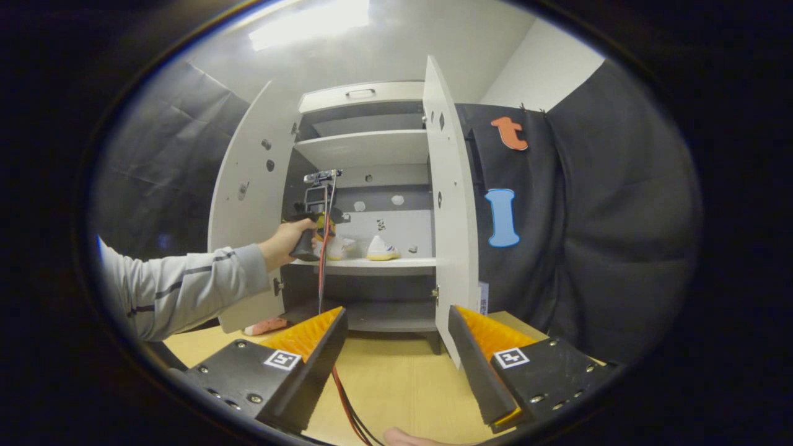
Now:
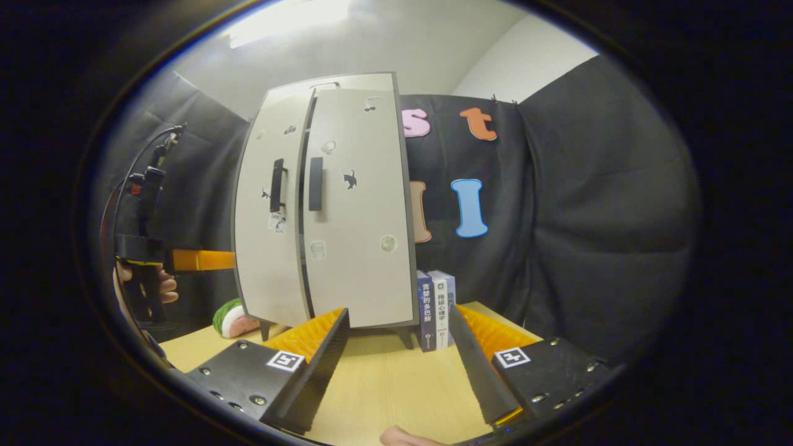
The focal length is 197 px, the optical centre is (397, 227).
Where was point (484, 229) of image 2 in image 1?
[516, 239]
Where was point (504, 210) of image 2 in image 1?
[535, 220]
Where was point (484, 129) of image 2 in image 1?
[515, 138]
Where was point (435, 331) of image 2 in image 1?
hidden
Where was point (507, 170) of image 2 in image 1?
[538, 179]
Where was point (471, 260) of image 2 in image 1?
[503, 270]
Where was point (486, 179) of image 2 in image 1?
[518, 189]
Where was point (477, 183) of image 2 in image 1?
[509, 193]
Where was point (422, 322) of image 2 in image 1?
hidden
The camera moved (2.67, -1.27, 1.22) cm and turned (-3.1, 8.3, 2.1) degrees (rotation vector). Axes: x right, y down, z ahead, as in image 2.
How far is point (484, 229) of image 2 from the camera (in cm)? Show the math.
Match in image 1: (516, 239)
Lens distortion: too large to triangulate
Estimated depth ≈ 91.8 cm
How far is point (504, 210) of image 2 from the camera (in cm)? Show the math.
Match in image 1: (535, 220)
Lens distortion: too large to triangulate
Estimated depth ≈ 91.8 cm
